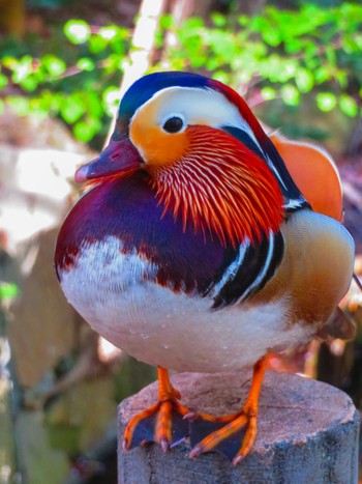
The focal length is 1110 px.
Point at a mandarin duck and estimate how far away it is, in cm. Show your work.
Location: (204, 249)
Edges: (191, 75), (235, 463)
Span in the image = sqrt((235 - 191)^2 + (463 - 75)^2) = 390 px
True span ≈ 24.0 cm
Depth = focal length * true span / span in the image = 1110 * 24.0 / 390 = 68.3 cm
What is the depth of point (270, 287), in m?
0.704
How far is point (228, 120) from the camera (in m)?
0.684
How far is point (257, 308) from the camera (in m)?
0.703
